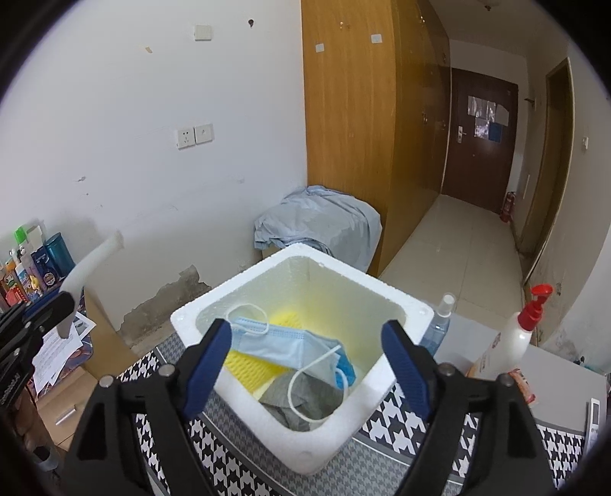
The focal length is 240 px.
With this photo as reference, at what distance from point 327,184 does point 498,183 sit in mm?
2859

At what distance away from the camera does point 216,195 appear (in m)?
1.057

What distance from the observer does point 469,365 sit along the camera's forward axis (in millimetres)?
279

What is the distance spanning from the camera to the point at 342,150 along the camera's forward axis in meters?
1.264

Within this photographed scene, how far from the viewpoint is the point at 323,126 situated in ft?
4.102

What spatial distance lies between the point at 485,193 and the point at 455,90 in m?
1.591

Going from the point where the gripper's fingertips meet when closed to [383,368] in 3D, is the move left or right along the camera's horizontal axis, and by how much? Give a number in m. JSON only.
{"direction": "right", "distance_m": 0.054}

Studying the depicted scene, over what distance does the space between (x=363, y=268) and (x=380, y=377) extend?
1.250m

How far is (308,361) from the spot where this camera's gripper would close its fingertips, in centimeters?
12.5

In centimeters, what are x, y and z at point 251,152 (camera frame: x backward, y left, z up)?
(-111.6, 28.5, 56.4)

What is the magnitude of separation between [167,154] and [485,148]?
3635 mm

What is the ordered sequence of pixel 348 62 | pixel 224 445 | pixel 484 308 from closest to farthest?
pixel 224 445
pixel 348 62
pixel 484 308

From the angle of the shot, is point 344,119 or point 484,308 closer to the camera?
point 344,119

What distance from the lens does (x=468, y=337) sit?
32.3 cm

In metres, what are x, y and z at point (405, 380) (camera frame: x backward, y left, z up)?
(-0.077, -0.039, -0.047)

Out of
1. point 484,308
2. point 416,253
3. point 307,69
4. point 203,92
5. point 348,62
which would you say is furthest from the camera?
point 416,253

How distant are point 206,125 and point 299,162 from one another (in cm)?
69.4

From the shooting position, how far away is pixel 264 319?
0.881 ft

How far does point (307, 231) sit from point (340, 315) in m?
0.897

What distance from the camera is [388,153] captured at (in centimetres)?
109.9

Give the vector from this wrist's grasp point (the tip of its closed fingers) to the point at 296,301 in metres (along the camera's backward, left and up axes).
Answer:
(-0.163, 0.013, -0.016)

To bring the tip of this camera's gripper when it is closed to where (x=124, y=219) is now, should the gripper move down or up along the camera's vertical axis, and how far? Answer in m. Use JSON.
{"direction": "up", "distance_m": 0.198}

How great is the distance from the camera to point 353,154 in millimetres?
1235

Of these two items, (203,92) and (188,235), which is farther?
(188,235)

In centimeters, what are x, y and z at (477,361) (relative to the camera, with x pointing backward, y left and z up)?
(-24.0, -24.1, -14.2)

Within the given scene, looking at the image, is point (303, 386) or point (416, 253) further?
point (416, 253)

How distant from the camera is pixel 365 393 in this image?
0.131m
